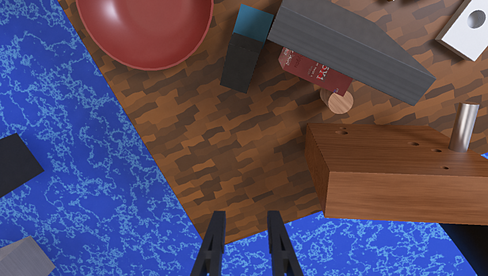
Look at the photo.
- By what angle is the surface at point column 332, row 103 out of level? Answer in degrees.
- around 0 deg
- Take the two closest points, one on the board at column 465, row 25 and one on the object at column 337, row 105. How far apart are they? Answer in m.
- around 0.141 m
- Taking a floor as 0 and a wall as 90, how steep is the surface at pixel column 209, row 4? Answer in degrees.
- around 55 deg
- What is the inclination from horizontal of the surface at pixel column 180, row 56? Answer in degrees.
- around 56 deg
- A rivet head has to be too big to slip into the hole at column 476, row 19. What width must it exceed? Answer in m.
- around 0.023 m
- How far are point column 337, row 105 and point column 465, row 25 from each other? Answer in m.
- around 0.200 m
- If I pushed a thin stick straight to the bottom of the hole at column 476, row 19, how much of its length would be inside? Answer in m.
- around 0.015 m
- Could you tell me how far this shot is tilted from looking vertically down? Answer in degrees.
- around 20 deg
